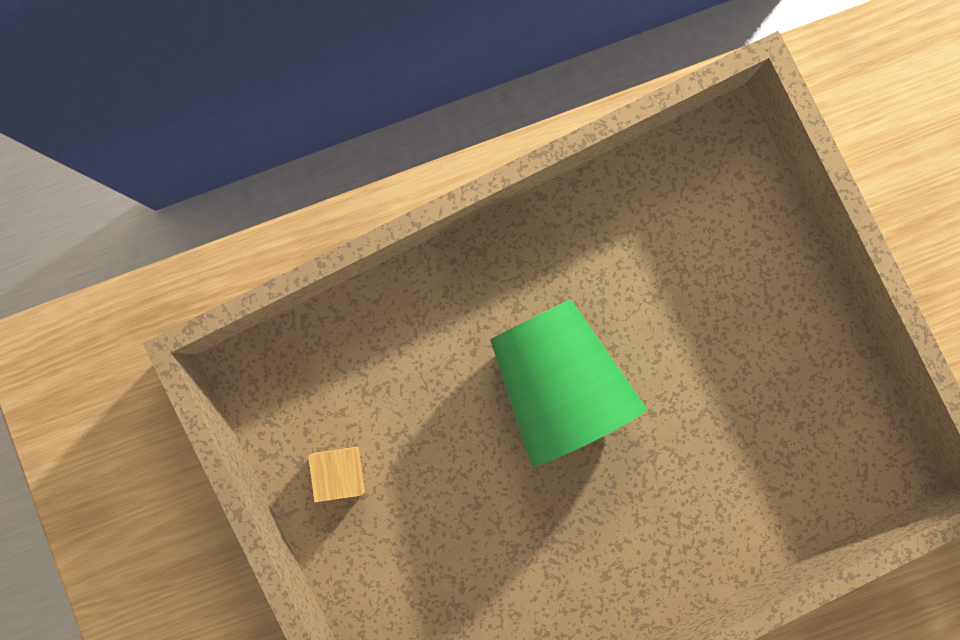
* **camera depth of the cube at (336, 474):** 82.7 centimeters
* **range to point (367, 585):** 85.2 centimeters
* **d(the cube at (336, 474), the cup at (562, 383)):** 14.8 centimeters
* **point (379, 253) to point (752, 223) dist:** 23.3 centimeters
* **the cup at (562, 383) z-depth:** 78.6 centimeters
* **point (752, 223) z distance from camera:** 86.0 centimeters
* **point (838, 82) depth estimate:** 86.7 centimeters
